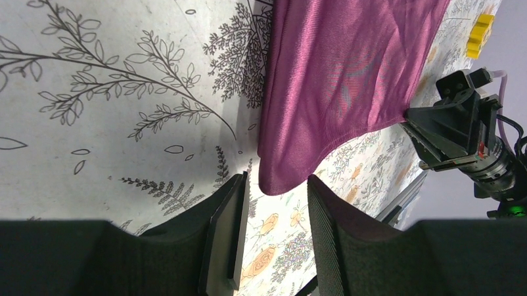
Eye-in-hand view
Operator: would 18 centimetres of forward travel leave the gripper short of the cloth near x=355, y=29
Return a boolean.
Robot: false
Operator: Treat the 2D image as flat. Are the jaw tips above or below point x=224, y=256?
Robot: In the 2D image, the jaw tips are above point x=224, y=256.
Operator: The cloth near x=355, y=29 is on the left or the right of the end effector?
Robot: I'd say right.
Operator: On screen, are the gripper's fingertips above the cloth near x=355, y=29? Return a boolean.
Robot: False.
